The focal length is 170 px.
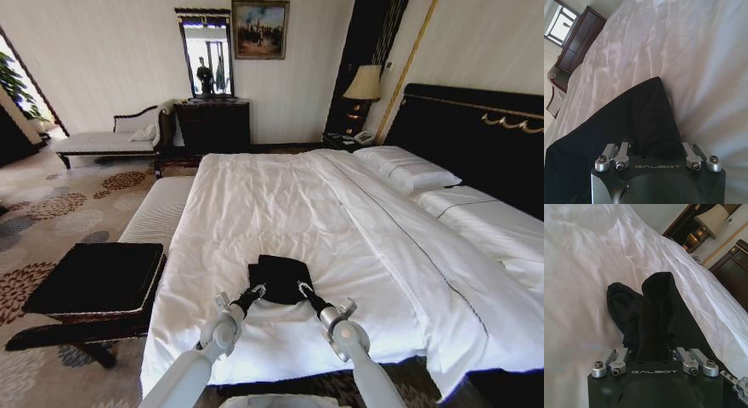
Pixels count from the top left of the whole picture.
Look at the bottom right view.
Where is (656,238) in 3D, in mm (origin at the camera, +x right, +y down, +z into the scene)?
(75, -490, 1226)

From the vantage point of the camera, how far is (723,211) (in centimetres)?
221.3

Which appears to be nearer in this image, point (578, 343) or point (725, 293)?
point (578, 343)

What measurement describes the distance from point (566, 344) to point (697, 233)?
2.707 m

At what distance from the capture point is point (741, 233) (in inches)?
87.30

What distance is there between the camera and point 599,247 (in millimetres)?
333

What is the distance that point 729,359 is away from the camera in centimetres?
52.3

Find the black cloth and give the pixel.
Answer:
(656,301)

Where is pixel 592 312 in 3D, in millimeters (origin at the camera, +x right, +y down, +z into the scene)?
(-68, 8, 213)

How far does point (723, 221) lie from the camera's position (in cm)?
227.1

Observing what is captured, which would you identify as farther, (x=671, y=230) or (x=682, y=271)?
(x=671, y=230)

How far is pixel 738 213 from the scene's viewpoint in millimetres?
2385

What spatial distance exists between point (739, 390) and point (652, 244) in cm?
70.5

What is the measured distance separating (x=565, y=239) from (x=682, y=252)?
121.3 cm

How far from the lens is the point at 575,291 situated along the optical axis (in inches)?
8.27

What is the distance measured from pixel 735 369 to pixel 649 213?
345.7 centimetres

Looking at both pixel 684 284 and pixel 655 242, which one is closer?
pixel 684 284

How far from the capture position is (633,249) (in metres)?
0.539
